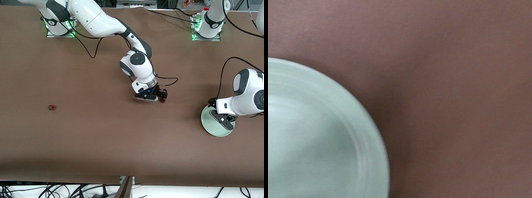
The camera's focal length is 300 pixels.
From the camera, how far is the spot at pixel (322, 137)? -> roughly 23.9 cm
Distance, the spot at pixel (322, 137) to the spot at pixel (418, 169)? -> roughly 9.2 cm
How far is the spot at pixel (520, 196) from me, looking through this camera? -> roughly 29.9 cm
Depth reading at the spot at pixel (297, 26)? -> roughly 22.8 cm
How much distance separates the camera from the spot at pixel (469, 78)? -> roughly 27.1 cm
Give the 3D distance separating the spot at pixel (520, 196) and the spot at pixel (512, 91). -> roughly 10.2 cm
What is the depth value of the spot at pixel (512, 91)? -> roughly 28.3 cm
Give the depth of the spot at pixel (433, 176) relative to the camera. -> roughly 27.4 cm
